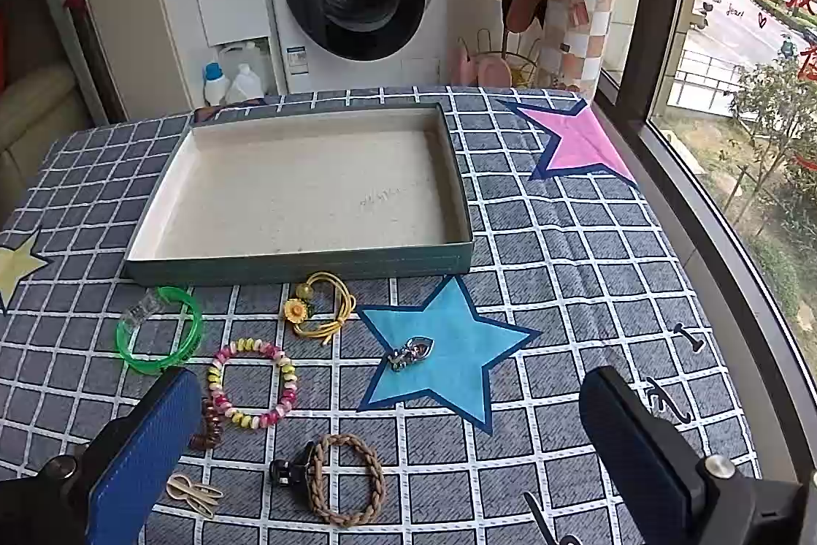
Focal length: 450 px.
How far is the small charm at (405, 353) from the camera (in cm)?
31.9
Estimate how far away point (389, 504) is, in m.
0.24
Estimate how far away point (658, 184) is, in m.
1.04
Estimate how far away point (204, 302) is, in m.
0.34
